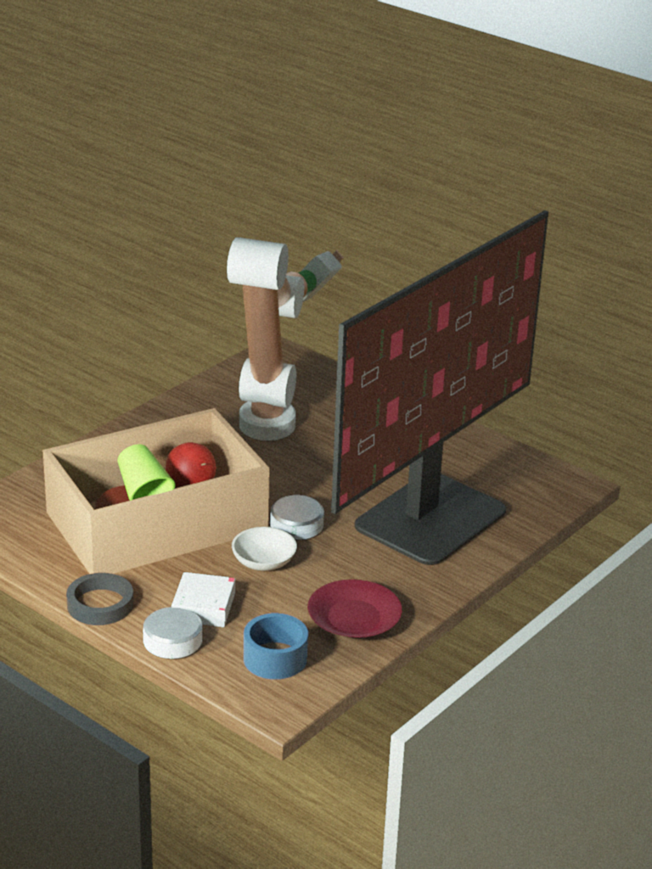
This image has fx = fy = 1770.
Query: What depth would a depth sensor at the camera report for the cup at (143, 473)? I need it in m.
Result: about 2.75 meters
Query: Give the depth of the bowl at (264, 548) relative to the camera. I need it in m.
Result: about 2.80 meters
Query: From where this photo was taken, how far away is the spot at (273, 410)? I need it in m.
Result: about 3.06 meters
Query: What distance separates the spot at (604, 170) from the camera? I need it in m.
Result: about 6.38 meters
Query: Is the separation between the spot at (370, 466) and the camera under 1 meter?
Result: no
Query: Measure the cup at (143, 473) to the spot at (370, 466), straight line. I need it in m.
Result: about 0.36 meters
